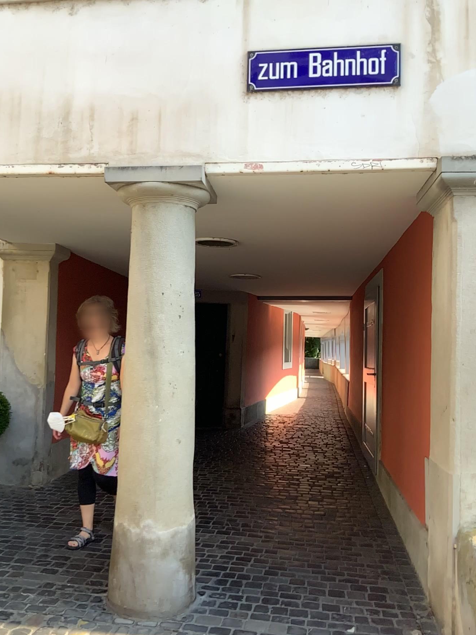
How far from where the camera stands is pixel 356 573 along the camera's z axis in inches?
135

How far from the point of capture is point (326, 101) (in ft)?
9.40

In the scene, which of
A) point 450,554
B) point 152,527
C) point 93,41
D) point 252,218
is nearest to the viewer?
point 450,554

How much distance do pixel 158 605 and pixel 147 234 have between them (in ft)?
6.01

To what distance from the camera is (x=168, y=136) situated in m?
2.96

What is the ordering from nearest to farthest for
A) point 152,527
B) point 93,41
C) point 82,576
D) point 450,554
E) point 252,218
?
point 450,554, point 152,527, point 93,41, point 82,576, point 252,218

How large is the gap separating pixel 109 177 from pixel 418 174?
5.03ft

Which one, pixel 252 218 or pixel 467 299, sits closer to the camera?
pixel 467 299

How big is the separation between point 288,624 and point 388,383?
255 centimetres

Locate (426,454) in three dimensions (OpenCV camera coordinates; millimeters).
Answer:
(1018, 737, 3139)

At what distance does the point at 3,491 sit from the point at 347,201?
3.53m

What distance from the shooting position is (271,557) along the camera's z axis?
11.9 ft

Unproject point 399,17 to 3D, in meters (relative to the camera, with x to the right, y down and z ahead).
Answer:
(0.78, -1.45, 2.83)

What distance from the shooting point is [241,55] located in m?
2.93

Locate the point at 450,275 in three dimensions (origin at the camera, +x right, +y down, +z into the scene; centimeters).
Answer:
(101, -20, 276)

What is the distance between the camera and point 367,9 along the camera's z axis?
286 cm

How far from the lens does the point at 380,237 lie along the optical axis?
4.36 metres

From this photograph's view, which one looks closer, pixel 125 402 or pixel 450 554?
pixel 450 554

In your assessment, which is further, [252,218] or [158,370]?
[252,218]

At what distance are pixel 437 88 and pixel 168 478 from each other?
231 centimetres

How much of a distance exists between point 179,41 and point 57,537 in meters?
3.10

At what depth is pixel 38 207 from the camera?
3.71m

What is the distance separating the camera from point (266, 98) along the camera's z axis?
2902 mm
